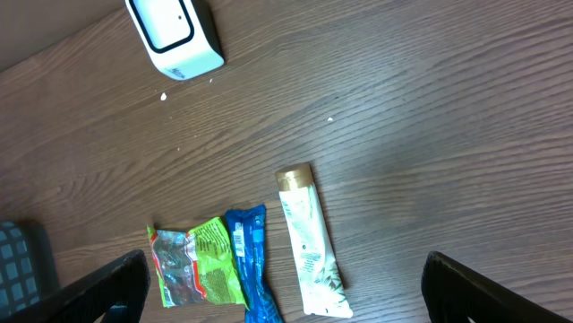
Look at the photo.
If you use the green snack bag at 193,260 as a reference, is the white tube on the left or the right in the photo?
right
The white tube remains still. In the picture, must the packet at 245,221 travel down or up to get to it?
down
Are the fingertips left or right of the packet from this viewpoint?
right
